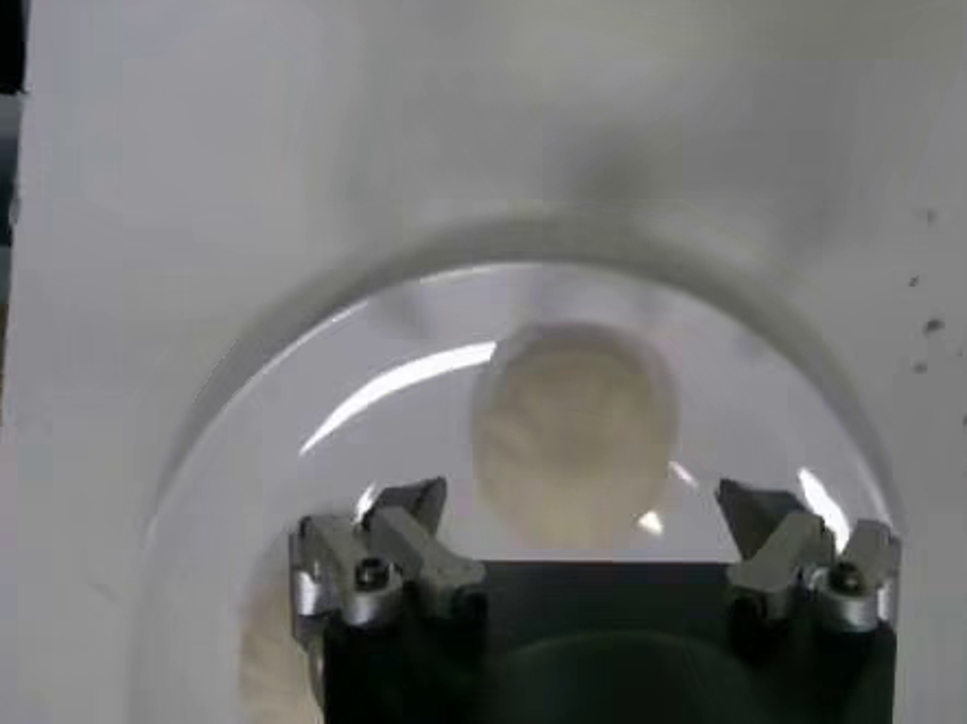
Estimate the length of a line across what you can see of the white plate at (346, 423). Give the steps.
Actual span ≈ 26.8 cm
Edge pixels: (147, 554), (788, 362)
Apparent span = sqrt((788 - 147)^2 + (554 - 362)^2) = 669 px
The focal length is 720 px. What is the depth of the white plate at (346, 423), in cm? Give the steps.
Distance = focal length * actual span / apparent span = 720 * 26.8 / 669 = 28.8 cm
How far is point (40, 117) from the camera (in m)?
0.301
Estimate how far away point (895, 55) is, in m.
0.331
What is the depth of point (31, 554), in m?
0.295
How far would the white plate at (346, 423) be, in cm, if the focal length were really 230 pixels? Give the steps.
Distance = focal length * actual span / apparent span = 230 * 26.8 / 669 = 9.2 cm
